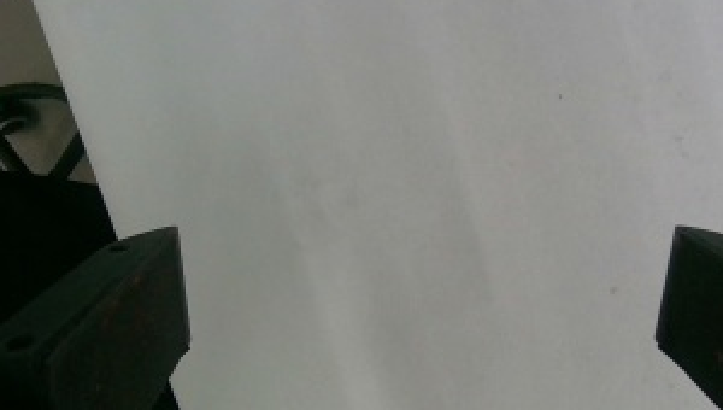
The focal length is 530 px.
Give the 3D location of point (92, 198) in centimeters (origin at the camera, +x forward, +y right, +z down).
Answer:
(33.6, -17.0, -0.4)

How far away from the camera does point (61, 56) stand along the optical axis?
0.186 metres

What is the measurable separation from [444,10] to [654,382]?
15.3 centimetres

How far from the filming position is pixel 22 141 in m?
0.825

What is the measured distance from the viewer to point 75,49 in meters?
0.185

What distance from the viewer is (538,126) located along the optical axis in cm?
18.1

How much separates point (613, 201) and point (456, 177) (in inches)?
2.20

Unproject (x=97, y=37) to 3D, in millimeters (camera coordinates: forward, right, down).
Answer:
(184, -91, -58)

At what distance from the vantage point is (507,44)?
7.04 inches

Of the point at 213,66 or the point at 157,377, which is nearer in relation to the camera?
the point at 157,377

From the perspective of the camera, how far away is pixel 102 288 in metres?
0.074

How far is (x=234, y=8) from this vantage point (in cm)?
18.2

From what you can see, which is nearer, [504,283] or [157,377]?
[157,377]

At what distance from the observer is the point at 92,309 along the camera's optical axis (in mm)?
69

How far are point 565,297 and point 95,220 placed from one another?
278 mm

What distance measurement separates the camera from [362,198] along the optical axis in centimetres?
18.6

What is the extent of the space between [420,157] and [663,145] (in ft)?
0.278

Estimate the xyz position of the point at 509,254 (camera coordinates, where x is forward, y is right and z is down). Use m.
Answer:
(0.185, 0.053, 0.018)

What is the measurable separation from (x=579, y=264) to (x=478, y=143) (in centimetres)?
5.6
